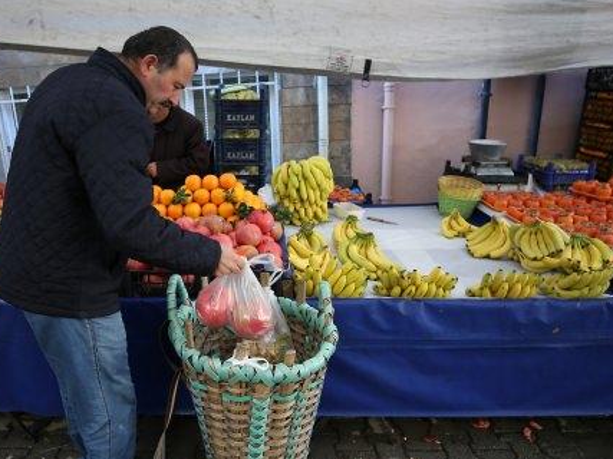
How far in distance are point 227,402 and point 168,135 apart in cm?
293

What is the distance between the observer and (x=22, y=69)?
20.7 feet

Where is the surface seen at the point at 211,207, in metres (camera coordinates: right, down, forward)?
(-0.66, -0.15, 3.33)

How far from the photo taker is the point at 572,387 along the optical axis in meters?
3.25

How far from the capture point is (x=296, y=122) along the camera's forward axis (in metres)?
6.85

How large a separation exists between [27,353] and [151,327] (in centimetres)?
81

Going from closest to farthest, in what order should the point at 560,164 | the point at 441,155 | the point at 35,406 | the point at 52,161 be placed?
the point at 52,161 → the point at 35,406 → the point at 560,164 → the point at 441,155

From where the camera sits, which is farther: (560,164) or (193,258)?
(560,164)

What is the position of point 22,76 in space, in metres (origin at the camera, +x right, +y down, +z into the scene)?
(-3.86, -2.08, 6.33)

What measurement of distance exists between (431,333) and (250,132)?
3.37 meters

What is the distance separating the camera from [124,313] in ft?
9.21

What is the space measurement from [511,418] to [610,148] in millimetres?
3848

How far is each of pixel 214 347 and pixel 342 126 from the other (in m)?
4.93

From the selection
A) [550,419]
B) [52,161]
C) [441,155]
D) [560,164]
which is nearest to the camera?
[52,161]

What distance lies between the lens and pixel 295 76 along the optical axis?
663cm

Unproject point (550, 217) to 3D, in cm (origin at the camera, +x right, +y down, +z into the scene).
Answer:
(193, -9, 432)

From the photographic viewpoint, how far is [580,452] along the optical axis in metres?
3.31

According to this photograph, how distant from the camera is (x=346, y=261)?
353 cm

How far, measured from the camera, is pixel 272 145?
6871 millimetres

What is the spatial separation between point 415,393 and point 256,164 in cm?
334

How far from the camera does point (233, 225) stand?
3.22 meters

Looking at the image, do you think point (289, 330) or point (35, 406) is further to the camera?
point (35, 406)
